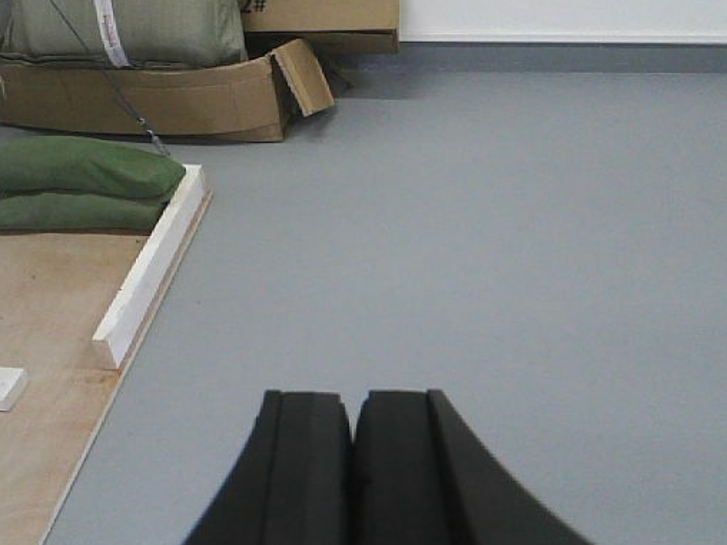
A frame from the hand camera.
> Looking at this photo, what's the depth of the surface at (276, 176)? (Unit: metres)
Depth: 1.97 metres.
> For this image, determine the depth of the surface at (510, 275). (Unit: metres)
That's 1.61 metres.
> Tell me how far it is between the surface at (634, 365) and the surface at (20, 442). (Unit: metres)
About 1.13 metres, straight-line.
